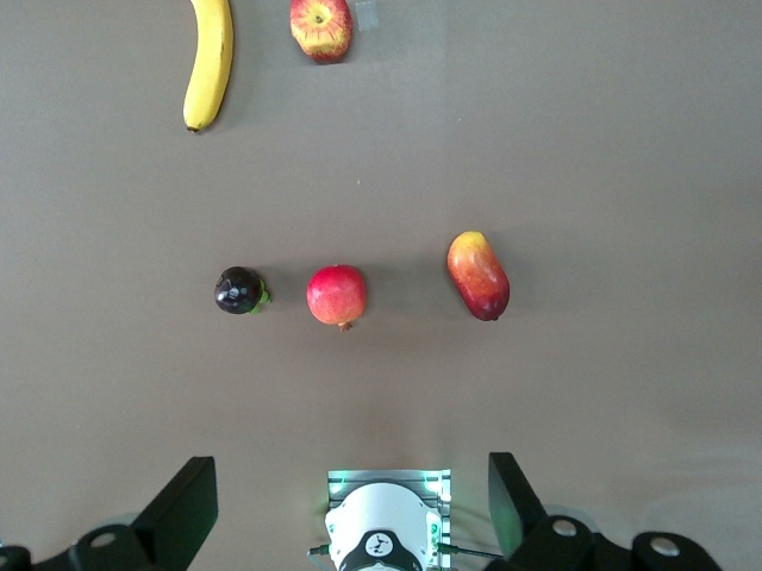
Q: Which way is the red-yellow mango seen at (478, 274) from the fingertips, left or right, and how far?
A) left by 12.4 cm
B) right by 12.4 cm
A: B
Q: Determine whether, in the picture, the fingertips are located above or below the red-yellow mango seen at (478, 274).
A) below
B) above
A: A
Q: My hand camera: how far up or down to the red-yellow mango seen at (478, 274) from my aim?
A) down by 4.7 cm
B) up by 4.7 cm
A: B
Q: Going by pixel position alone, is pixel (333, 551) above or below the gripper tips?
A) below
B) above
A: A
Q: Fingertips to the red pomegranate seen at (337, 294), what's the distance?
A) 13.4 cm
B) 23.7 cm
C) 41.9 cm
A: C
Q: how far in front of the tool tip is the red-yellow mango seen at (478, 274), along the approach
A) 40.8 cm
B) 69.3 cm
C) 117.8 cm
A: A
